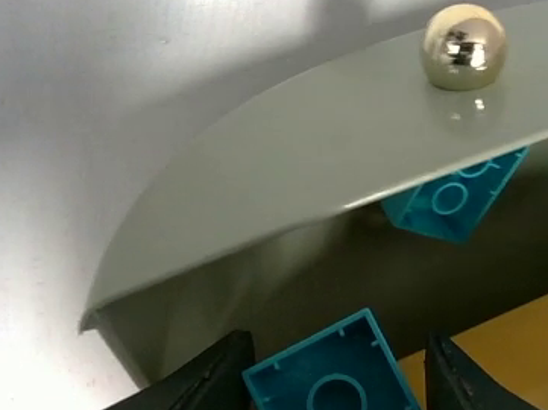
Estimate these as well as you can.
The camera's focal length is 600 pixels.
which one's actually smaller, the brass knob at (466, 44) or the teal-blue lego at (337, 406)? The brass knob
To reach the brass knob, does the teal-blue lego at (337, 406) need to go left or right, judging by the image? Right
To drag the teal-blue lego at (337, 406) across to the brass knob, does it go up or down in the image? Up
